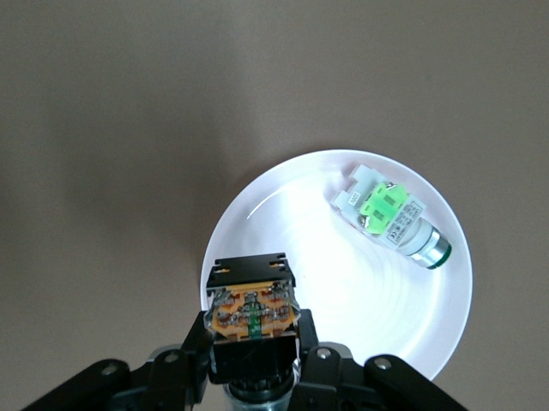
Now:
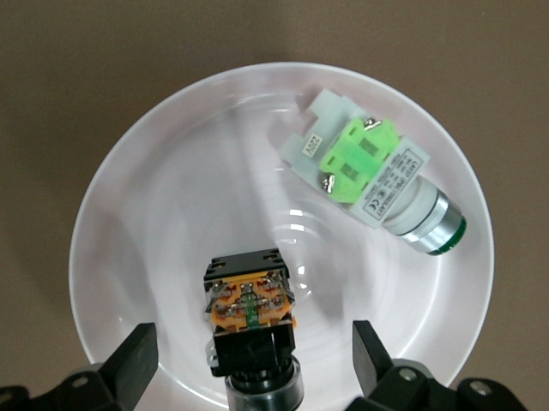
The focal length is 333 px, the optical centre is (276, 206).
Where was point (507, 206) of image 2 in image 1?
[481, 238]
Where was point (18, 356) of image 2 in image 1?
[151, 338]
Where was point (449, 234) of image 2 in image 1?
[440, 254]
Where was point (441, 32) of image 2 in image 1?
[430, 127]
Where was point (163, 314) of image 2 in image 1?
hidden
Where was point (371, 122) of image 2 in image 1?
[391, 185]
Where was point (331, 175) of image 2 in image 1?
[367, 216]
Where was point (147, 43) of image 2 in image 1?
[250, 134]
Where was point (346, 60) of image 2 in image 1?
[371, 144]
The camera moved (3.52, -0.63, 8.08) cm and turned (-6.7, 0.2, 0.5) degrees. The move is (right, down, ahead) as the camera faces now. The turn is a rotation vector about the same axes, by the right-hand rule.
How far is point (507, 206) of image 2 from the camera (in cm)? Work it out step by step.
Match in image 1: (481, 238)
Lens distortion: small
Corrected for the turn = (481, 238) rotated by (6.7, -0.2, -0.5) degrees = (479, 197)
Parallax in x = 479 − 507 = -28 px
Pixels from centre = 479 − 276 = 203 px
Depth = (focal length × move right − pixels from centre × move ahead) ÷ parallax = (333 × 3.52 − 203 × 8.08) ÷ (-28) = (1172.16 − 1640.24) ÷ (-28) = -468.08 ÷ (-28) = 16.7 cm
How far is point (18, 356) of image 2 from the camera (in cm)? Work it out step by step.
Match in image 1: (151, 338)
Lens distortion: small
Corrected for the turn = (151, 338) rotated by (6.7, -0.2, -0.5) degrees = (155, 296)
Parallax in x = 155 − 18 = 137 px
Pixels from centre = 155 − 276 = -121 px
Depth = (focal length × move right − pixels from centre × move ahead) ÷ parallax = (333 × 3.52 − (-121) × 8.08) ÷ 137 = (1172.16 − (-977.68)) ÷ 137 = 2149.84 ÷ 137 = 15.7 cm
